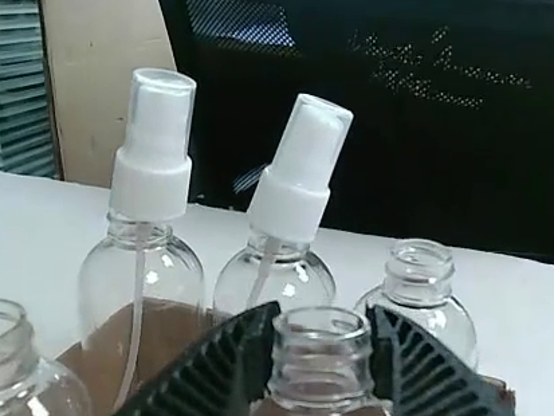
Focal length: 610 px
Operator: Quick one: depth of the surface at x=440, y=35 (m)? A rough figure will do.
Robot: Around 0.47 metres.
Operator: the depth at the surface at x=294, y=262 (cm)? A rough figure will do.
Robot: Around 19 centimetres.
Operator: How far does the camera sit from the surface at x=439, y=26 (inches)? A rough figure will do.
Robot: Around 18 inches.
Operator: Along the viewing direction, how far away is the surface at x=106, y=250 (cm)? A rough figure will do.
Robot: Around 20 centimetres.
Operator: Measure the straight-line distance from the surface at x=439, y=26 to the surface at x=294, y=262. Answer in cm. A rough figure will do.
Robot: Around 33 centimetres.
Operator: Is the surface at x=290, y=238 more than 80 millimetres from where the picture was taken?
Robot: Yes.
